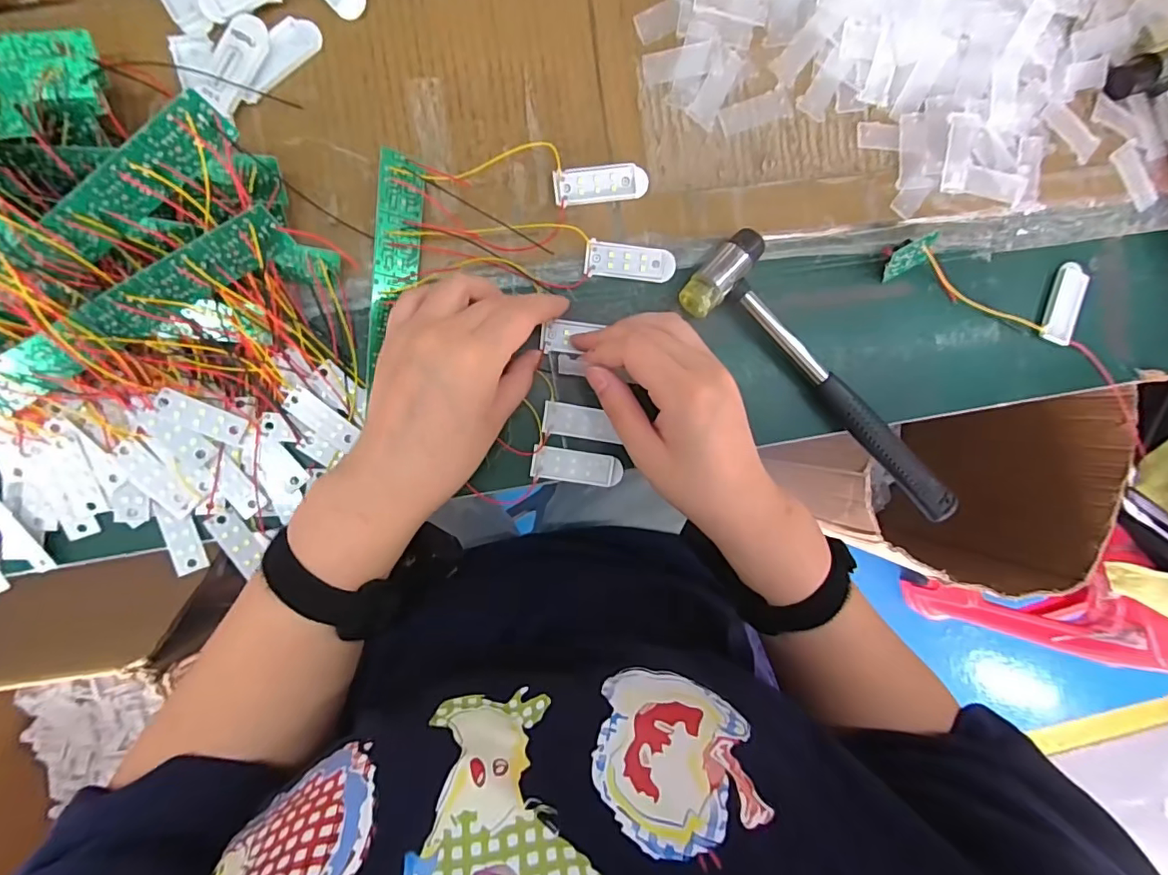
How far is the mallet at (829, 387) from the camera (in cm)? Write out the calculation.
Opposite edges: (705, 260), (956, 510)
Actual size: about 23.4 cm
Size in pixels = sqrt((956 - 705)^2 + (510 - 260)^2) = 354 px
Focal length: about 530 px
Distance = focal length * actual size / size in pixels = 530 * 23.4 / 354 = 35.0 cm
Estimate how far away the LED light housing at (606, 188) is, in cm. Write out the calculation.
Opposite edges: (553, 189), (648, 179)
Actual size: about 5.9 cm
Size in pixels = sqrt((648 - 553)^2 + (189 - 179)^2) = 96 px
Distance = focal length * actual size / size in pixels = 530 * 5.9 / 96 = 32.6 cm
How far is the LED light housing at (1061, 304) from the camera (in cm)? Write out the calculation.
Opposite edges: (1077, 262), (1051, 343)
Actual size: about 6.1 cm
Size in pixels = sqrt((1077 - 1051)^2 + (343 - 262)^2) = 85 px
Distance = focal length * actual size / size in pixels = 530 * 6.1 / 85 = 38.0 cm
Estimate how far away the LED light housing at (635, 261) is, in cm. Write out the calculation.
Opposite edges: (584, 258), (676, 266)
Actual size: about 5.8 cm
Size in pixels = sqrt((676 - 584)^2 + (266 - 258)^2) = 92 px
Distance = focal length * actual size / size in pixels = 530 * 5.8 / 92 = 33.4 cm
